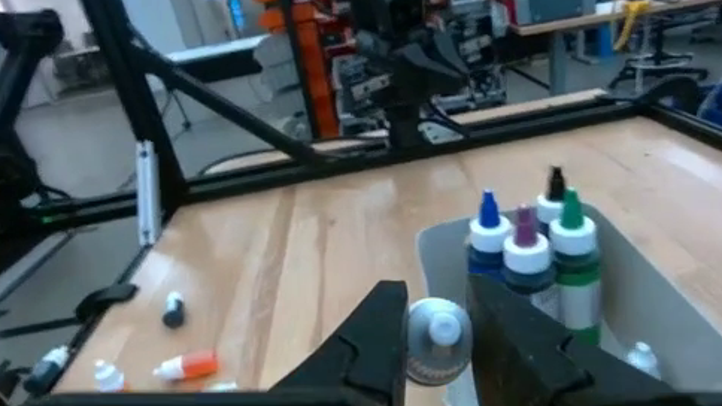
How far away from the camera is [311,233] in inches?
22.81

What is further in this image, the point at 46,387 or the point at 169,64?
the point at 169,64

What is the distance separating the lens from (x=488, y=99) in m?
2.164

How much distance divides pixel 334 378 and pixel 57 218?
82.2cm

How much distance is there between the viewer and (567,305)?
0.309m

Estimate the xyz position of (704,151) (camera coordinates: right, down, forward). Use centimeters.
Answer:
(42.1, -6.3, 56.5)

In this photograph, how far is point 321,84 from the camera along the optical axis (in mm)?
2478

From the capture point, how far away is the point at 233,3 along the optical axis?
4518 mm

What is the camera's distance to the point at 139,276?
0.569 meters

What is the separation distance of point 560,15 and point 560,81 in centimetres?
52.1

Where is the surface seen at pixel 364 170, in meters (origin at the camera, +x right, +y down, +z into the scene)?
(0.007, -0.047, 0.724)

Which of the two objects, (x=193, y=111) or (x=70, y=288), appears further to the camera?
(x=193, y=111)

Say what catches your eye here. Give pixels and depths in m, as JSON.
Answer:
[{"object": "small white-capped bottle", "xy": [434, 342], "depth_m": 0.093}]

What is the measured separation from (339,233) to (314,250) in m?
0.038

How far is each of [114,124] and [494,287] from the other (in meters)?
4.482

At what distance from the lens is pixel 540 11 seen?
6.830 feet

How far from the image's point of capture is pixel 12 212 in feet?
2.418

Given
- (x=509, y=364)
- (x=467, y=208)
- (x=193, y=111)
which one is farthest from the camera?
(x=193, y=111)
